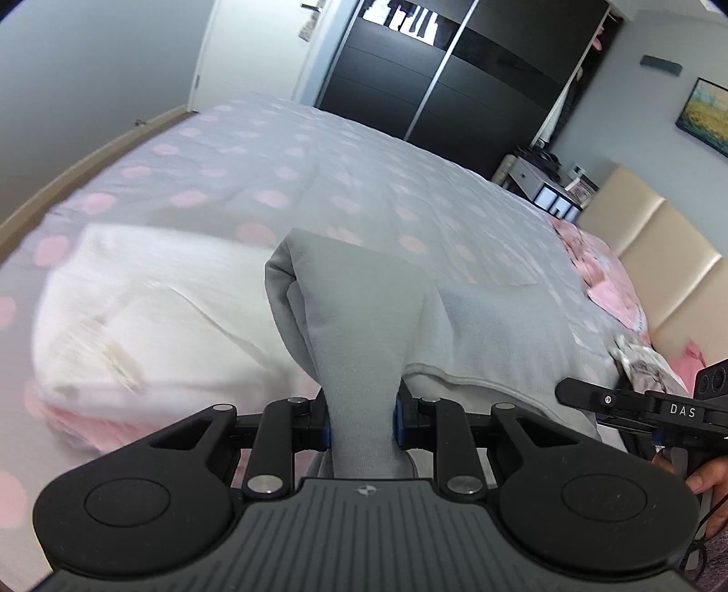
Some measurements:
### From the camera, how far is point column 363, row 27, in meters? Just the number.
1.76

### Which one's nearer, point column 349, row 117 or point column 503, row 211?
point column 503, row 211

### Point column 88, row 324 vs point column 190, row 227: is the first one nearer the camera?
yes

